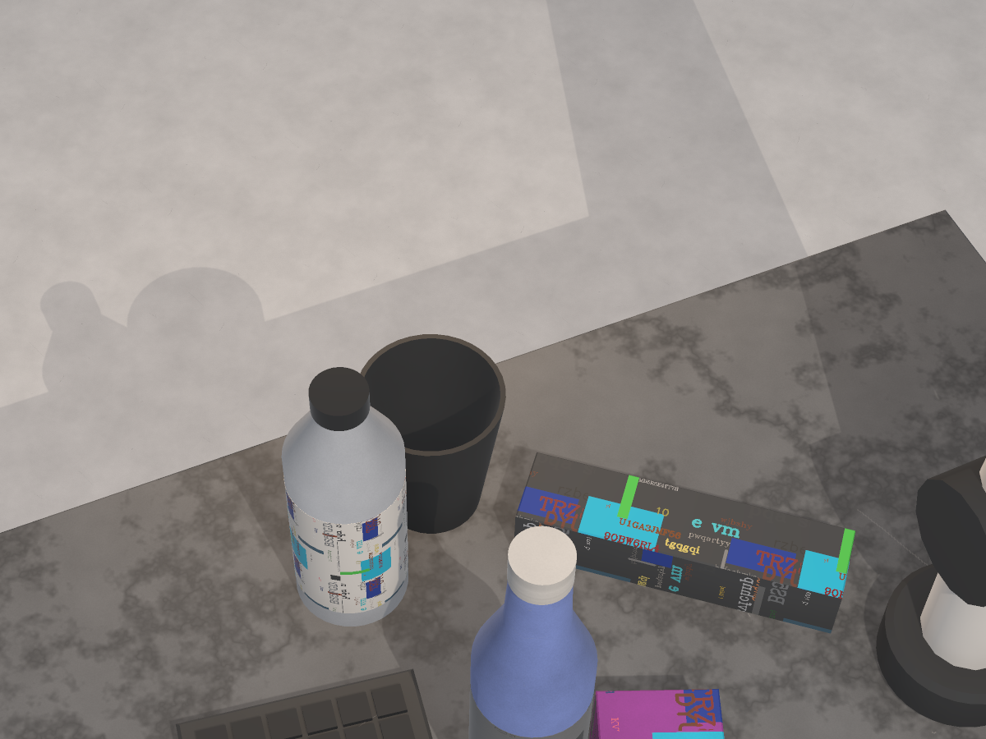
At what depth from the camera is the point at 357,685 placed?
104.2cm

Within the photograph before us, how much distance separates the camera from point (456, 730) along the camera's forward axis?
1.043 metres

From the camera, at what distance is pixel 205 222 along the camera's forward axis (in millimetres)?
2060

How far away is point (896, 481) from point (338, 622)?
0.340 metres

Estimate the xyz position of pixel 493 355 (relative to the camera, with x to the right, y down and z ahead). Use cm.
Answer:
(0.0, -1.4, 196.1)

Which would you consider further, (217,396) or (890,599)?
(217,396)

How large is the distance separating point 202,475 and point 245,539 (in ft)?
0.170

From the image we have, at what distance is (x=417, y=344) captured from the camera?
42.56 inches

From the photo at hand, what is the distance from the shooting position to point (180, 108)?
2.159 metres

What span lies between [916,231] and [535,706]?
20.19 inches

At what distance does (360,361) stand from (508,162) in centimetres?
31.3

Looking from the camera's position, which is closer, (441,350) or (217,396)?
(441,350)

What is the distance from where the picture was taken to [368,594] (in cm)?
105.6

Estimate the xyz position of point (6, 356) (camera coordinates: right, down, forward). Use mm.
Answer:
(-490, -13, 1947)

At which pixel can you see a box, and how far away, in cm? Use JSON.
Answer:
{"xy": [691, 542], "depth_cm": 107.0}

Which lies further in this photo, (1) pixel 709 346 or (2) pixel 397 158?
(2) pixel 397 158

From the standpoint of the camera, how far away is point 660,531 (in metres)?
1.074

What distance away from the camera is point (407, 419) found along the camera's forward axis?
1121mm
